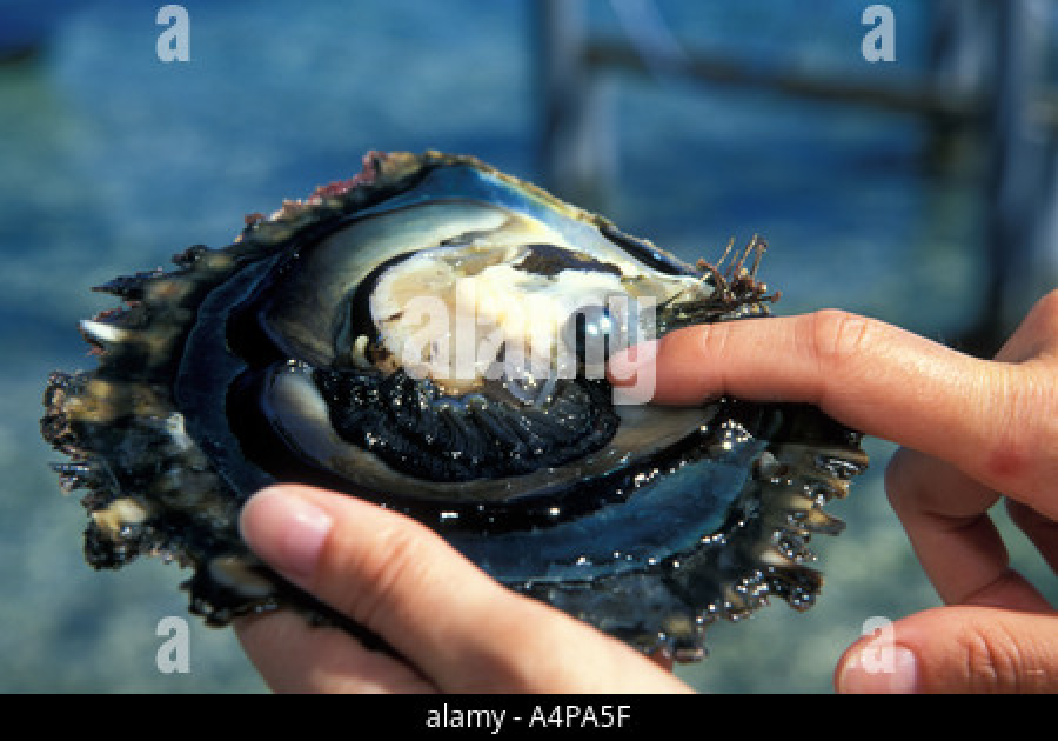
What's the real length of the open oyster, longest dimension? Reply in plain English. About 14.5 centimeters, I think.
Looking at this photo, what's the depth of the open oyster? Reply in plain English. About 32.1 centimeters from the camera.
